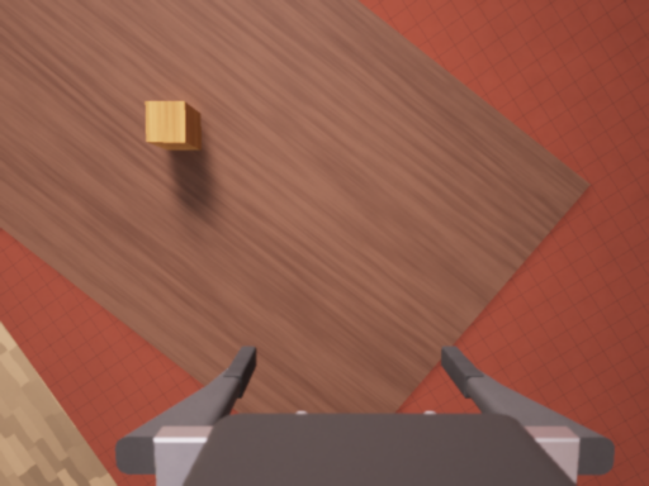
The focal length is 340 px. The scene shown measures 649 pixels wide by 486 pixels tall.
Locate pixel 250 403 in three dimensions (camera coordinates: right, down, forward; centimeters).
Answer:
(-6.2, 13.3, 28.2)

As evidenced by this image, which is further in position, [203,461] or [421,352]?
[421,352]

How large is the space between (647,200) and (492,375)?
6.97 inches

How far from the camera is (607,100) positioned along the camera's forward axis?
253 millimetres

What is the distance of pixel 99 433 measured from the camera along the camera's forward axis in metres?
0.292

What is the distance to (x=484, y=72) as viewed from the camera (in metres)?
0.256

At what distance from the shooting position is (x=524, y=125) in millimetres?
257

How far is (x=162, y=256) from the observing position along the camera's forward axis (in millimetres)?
276

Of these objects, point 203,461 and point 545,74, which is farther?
point 545,74

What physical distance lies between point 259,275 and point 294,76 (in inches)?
6.20

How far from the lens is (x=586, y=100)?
25.4 centimetres

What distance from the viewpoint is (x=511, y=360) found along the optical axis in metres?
0.271

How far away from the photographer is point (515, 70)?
10.03 inches

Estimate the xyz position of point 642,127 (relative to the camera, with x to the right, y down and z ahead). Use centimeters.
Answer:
(23.7, -8.7, 25.3)

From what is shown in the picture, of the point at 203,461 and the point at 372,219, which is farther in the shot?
the point at 372,219

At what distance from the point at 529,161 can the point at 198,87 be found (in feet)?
0.855

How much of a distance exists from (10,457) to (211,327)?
1606 mm

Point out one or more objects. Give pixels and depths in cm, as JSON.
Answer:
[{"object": "cube", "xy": [173, 125], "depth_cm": 24.0}]
